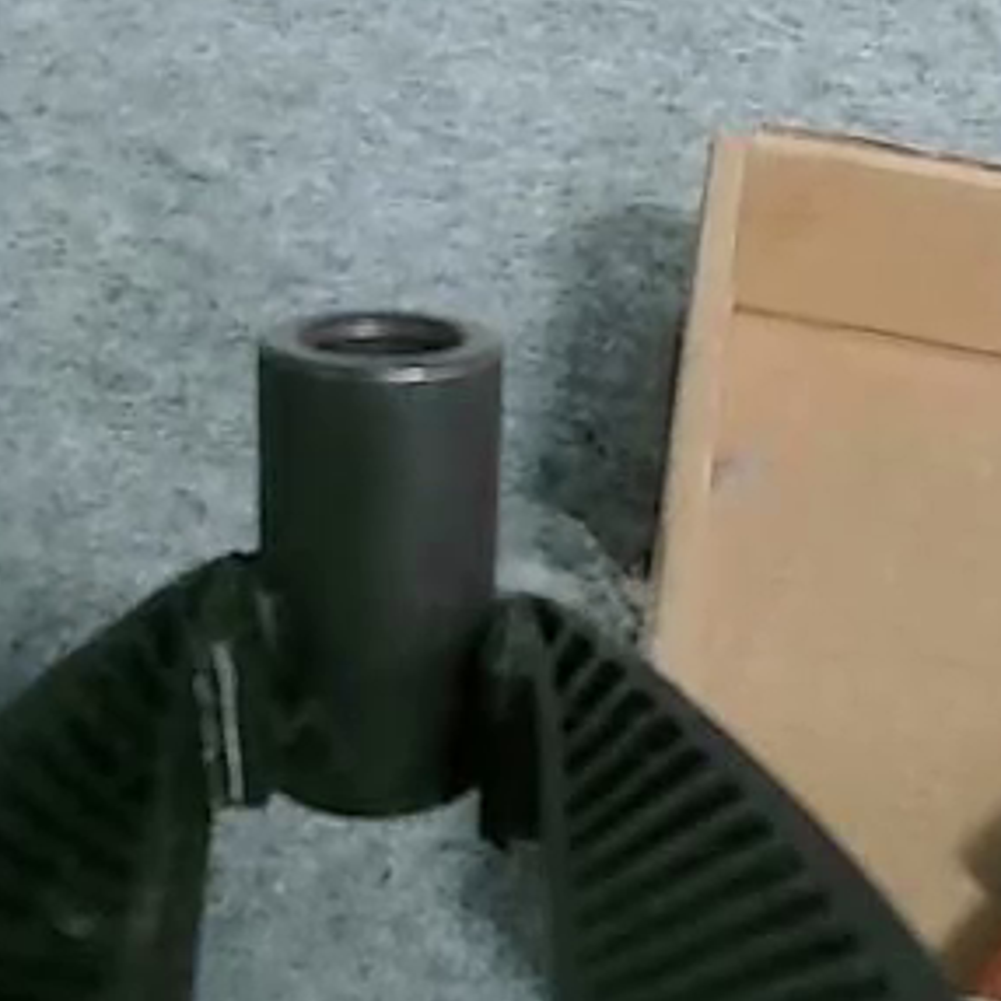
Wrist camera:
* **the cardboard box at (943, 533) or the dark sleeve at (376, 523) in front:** the dark sleeve
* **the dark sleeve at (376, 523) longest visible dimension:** 4.0 cm
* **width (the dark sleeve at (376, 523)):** 1.8 cm
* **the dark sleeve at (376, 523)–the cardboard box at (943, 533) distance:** 18.0 cm
